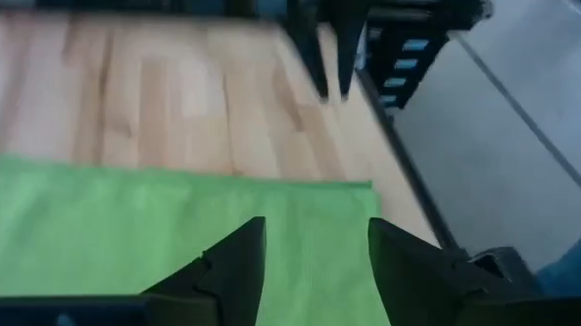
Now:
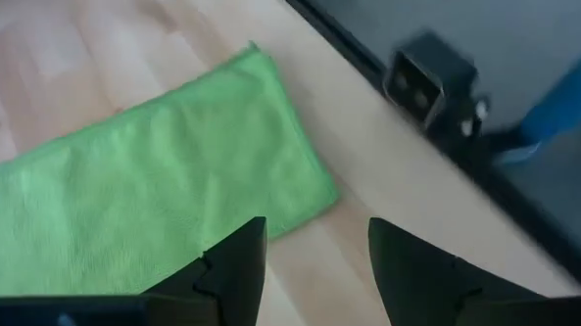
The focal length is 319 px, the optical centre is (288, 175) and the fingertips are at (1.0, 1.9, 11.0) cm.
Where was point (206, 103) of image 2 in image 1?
[317, 209]
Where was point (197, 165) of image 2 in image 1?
[296, 261]
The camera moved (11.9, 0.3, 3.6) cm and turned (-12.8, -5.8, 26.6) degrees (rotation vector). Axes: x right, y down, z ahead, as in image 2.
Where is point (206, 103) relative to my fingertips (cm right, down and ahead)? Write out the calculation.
Match in image 1: (317, 209)
Lens distortion: small
Corrected for the turn = (317, 209) rotated by (12.8, 5.8, -26.6) degrees = (345, 115)
Shift in x = 345 − 206 = 139 px
Pixels from centre = 345 − 288 = 57 px
Depth = (focal length × move right − pixels from centre × move ahead) ÷ shift = (319 × 11.9 − 57 × 3.6) ÷ 139 = (3796.1 − 205.2) ÷ 139 = 3590.9 ÷ 139 = 25.8 cm
Right of the camera ≈ -6.8 cm
Down from the camera ≈ -5.9 cm
Offset = (right, down, depth) − fingertips = (-6.8, -5.9, 25.8) − (1.0, 1.9, 11.0) = (-7.8, -7.8, 14.8) cm
Between the fingers? no
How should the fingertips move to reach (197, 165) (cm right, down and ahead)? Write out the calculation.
Match in image 1: (296, 261)
Lens distortion: small
Corrected for the turn = (296, 261) rotated by (12.8, 5.8, -26.6) degrees = (348, 171)
Shift in x = 348 − 197 = 151 px
Pixels from centre = 348 − 288 = 60 px
Depth = (focal length × move right − pixels from centre × move ahead) ÷ shift = (319 × 11.9 − 60 × 3.6) ÷ 151 = (3796.1 − 216) ÷ 151 = 3580.1 ÷ 151 = 23.7 cm
Right of the camera = (x − centre x) × depth ÷ focal length = (197 − 288) × 23.7 ÷ 319 = -6.8 cm
Down from the camera = (y − centre y) × depth ÷ focal length = (165 − 175) × 23.7 ÷ 319 = -0.7 cm
Offset = (right, down, depth) − fingertips = (-6.8, -0.7, 23.7) − (1.0, 1.9, 11.0) = (-7.8, -2.6, 12.7) cm
Between the fingers? no
